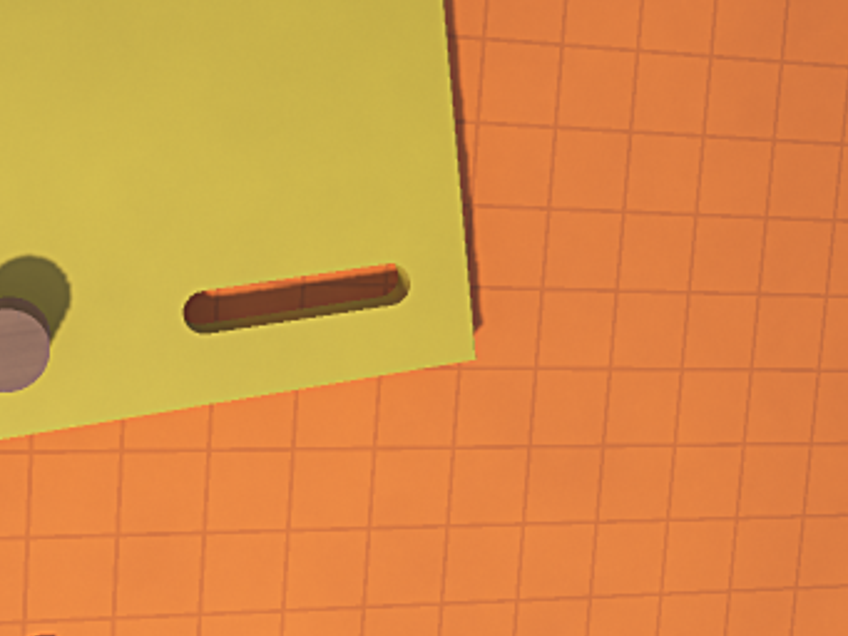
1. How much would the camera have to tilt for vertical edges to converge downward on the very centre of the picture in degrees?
20
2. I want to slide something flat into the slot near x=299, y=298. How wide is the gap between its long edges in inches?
0.5
